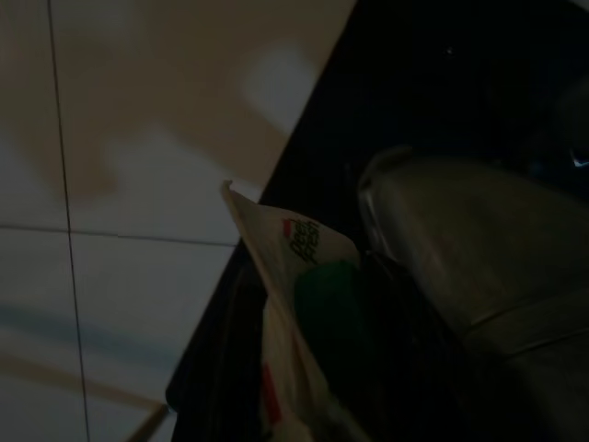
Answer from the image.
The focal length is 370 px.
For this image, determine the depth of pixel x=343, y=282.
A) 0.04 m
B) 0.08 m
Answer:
B
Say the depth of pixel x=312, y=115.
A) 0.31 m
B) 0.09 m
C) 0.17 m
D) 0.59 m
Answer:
D
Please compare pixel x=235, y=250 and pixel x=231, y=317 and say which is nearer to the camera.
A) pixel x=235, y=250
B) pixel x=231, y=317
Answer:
B
